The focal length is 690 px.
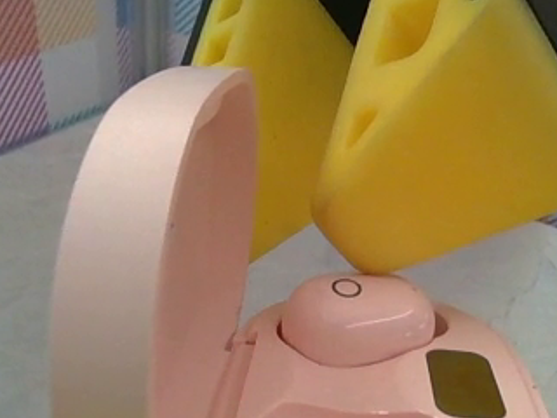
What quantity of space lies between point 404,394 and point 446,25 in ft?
0.147

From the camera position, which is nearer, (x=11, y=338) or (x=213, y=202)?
(x=213, y=202)

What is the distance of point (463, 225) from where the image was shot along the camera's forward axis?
0.091 metres

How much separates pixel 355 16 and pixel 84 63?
780 mm

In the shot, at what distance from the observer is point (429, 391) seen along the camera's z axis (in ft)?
0.260

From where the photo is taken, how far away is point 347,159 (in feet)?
0.295

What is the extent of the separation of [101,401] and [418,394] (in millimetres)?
38

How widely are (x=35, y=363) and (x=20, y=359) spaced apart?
0.038 feet

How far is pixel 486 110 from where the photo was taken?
0.271ft

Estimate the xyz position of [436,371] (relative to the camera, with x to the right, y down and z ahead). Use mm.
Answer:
(20, 20, 83)

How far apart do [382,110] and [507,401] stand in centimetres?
3.9

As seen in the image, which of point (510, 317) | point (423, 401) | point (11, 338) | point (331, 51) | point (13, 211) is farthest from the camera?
point (13, 211)

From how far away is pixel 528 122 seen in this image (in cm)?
8.3

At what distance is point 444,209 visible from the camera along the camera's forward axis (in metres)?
0.090

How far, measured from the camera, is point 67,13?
0.824 metres

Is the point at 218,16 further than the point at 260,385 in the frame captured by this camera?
Yes

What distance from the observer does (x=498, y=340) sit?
0.092 m

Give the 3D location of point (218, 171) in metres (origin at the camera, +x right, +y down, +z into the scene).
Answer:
(-0.007, -0.005, 0.091)

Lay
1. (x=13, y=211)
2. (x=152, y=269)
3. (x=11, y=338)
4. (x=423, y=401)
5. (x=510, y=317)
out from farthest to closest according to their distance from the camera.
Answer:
(x=13, y=211) > (x=510, y=317) > (x=11, y=338) > (x=423, y=401) > (x=152, y=269)

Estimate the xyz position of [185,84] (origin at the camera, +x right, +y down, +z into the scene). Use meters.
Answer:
(-0.009, -0.012, 0.068)

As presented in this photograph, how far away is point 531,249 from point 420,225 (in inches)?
24.61

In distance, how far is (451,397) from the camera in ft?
0.255
